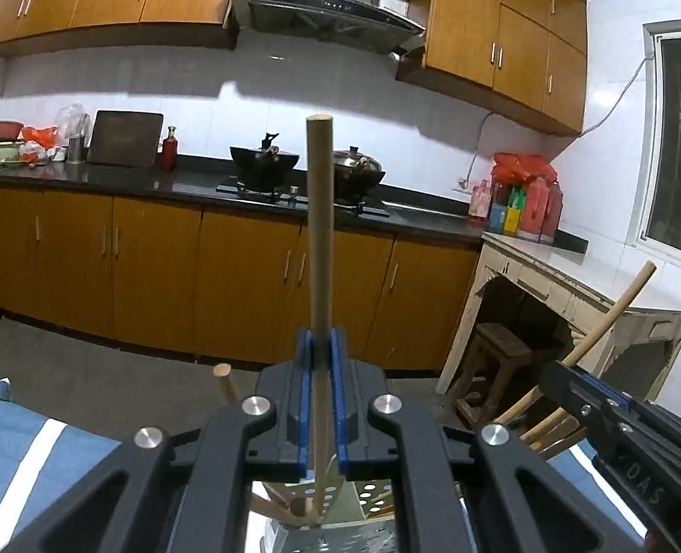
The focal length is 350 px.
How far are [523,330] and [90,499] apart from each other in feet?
5.264

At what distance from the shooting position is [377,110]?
1733 millimetres

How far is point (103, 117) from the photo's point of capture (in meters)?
1.414

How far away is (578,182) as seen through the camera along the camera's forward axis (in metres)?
1.674

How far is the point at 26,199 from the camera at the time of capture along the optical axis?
3.338 ft

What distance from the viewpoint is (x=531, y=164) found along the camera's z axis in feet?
5.895

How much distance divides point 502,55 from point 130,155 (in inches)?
79.39

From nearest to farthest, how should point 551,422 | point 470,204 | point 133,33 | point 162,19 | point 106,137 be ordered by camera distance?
point 551,422
point 162,19
point 133,33
point 106,137
point 470,204

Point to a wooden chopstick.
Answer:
[320,246]

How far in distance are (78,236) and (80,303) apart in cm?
32.5

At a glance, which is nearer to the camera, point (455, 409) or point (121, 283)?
point (121, 283)

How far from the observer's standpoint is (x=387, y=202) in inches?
73.44

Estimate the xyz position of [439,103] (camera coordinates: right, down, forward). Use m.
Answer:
(0.584, -0.988, 1.772)

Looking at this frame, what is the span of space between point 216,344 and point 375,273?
753 millimetres

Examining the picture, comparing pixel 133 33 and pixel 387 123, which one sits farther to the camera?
pixel 387 123

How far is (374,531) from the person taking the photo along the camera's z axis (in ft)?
0.654

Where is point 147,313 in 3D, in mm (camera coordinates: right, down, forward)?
(-825, 171, 1324)

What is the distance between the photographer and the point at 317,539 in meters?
0.189
